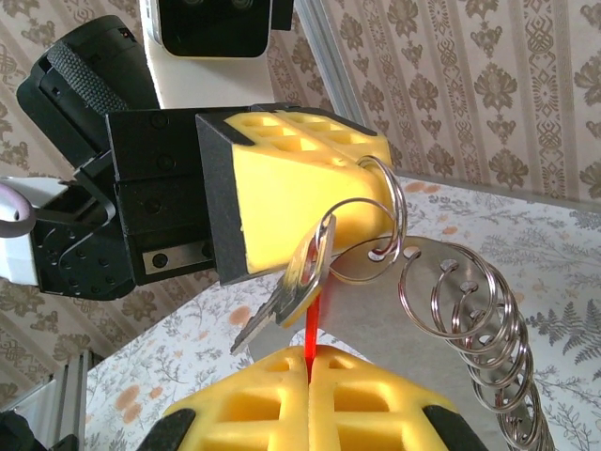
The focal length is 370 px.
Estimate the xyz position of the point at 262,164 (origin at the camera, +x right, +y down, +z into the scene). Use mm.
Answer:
(-10, -15, 91)

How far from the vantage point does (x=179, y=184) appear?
140mm

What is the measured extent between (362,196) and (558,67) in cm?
51.5

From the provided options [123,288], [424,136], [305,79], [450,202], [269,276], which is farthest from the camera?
[305,79]

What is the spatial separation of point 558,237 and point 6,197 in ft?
1.841

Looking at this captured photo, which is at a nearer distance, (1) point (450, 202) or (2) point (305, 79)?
(1) point (450, 202)

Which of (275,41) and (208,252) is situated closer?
(208,252)

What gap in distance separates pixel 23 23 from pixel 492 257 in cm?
77.0

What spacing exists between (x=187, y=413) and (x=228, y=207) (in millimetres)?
56

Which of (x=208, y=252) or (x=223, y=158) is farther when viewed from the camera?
(x=208, y=252)

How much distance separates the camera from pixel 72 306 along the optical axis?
0.682 meters

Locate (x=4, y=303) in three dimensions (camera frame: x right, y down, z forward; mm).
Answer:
(-519, 137, 629)

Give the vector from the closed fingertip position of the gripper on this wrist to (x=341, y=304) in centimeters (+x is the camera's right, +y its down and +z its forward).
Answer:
(0.9, -1.5, 0.2)

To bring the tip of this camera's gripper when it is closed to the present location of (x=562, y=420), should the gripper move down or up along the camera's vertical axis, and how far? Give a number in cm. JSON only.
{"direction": "down", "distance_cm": 12.6}

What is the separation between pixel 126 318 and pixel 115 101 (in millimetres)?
659

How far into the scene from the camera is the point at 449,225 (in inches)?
22.68

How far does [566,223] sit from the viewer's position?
18.74 inches

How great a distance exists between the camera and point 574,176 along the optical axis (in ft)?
1.683

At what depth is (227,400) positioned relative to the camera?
0.068 meters

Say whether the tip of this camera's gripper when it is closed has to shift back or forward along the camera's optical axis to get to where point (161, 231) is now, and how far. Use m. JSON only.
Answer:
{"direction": "forward", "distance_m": 0.052}

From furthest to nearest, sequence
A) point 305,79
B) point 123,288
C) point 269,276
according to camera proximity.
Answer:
1. point 305,79
2. point 269,276
3. point 123,288

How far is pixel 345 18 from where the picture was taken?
0.709m

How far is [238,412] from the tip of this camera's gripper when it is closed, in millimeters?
26

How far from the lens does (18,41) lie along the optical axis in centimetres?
56.2

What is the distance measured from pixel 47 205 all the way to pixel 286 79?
634mm

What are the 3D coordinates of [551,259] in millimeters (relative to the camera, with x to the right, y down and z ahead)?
(300, 42, 439)

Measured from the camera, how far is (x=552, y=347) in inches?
13.87
